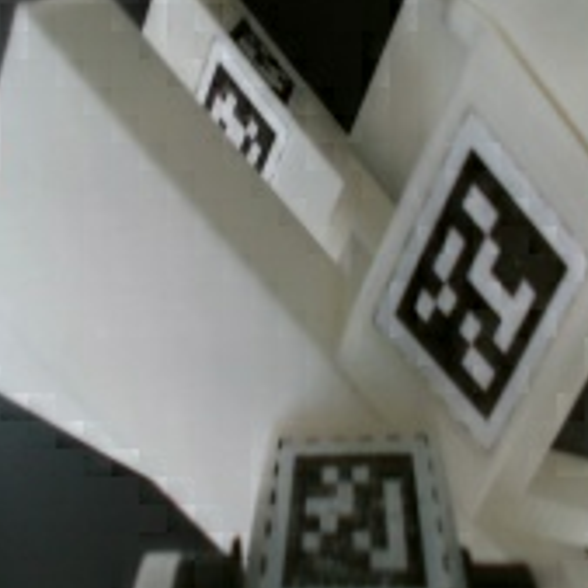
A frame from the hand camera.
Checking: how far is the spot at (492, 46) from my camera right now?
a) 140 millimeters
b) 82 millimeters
b
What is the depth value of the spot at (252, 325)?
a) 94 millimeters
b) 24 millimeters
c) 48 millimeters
a
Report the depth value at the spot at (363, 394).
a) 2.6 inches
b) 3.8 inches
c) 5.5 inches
b
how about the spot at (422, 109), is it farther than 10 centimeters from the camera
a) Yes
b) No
a
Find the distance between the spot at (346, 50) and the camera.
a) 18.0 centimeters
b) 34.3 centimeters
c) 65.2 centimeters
a
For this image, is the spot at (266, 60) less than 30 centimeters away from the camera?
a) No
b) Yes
b
